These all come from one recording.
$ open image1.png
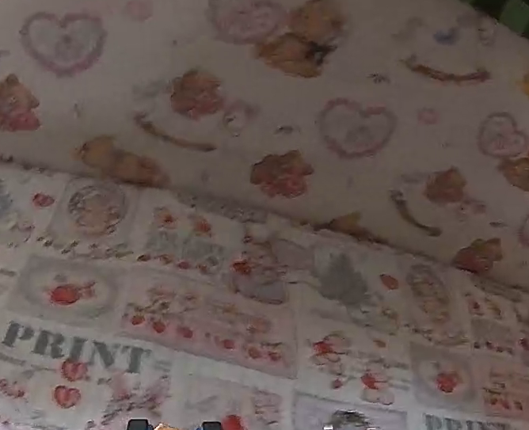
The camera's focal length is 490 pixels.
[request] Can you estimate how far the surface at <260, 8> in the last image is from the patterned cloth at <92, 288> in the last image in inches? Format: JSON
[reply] {"answer_in": 5.1}
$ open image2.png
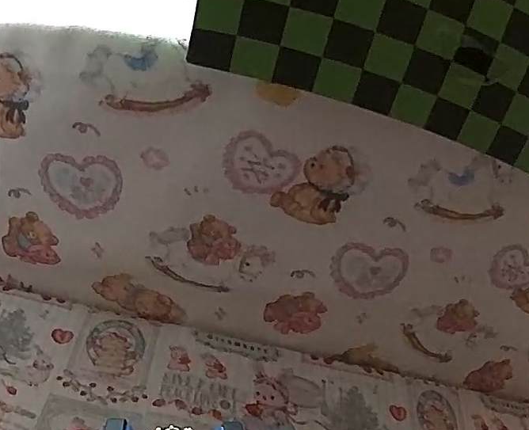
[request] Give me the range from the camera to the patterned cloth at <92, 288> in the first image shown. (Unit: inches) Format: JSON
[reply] {"answer_in": 7.1}
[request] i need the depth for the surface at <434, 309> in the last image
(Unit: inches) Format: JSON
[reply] {"answer_in": 9.1}
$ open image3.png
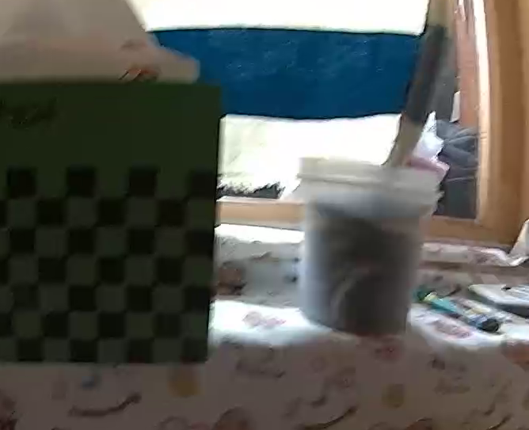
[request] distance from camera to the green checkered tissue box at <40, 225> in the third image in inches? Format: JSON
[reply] {"answer_in": 7.6}
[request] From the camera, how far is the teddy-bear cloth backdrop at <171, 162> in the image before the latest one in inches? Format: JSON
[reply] {"answer_in": 7.4}
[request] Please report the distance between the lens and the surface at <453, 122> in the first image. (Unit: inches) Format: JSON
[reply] {"answer_in": 8.4}
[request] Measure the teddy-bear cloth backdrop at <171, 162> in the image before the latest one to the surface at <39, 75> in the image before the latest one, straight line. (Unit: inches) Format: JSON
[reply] {"answer_in": 2.4}
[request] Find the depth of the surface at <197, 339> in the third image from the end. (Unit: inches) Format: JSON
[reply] {"answer_in": 7.0}
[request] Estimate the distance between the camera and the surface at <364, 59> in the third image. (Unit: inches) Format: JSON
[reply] {"answer_in": 11.8}
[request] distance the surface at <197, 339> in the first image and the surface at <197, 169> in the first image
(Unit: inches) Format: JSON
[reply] {"answer_in": 3.4}
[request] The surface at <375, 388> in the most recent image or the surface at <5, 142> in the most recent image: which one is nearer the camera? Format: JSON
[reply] {"answer": "surface at <5, 142> in the most recent image"}
